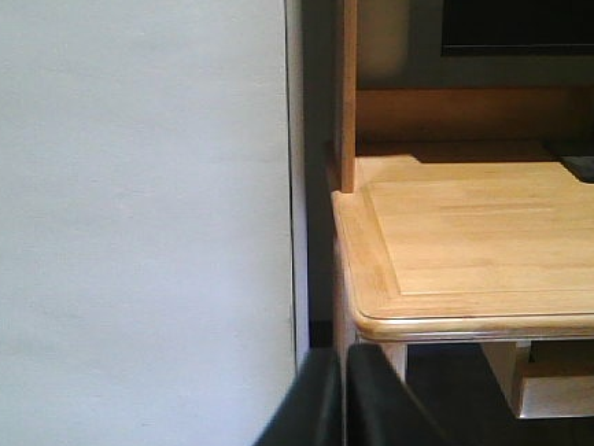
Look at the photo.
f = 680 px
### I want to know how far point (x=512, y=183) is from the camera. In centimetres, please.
84.8 cm

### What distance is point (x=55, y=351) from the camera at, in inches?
35.3 in

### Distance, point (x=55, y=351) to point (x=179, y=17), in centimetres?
45.4 cm

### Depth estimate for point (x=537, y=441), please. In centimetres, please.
146.8 cm

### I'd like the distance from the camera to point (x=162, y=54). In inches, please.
29.8 in

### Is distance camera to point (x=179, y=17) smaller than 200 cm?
yep

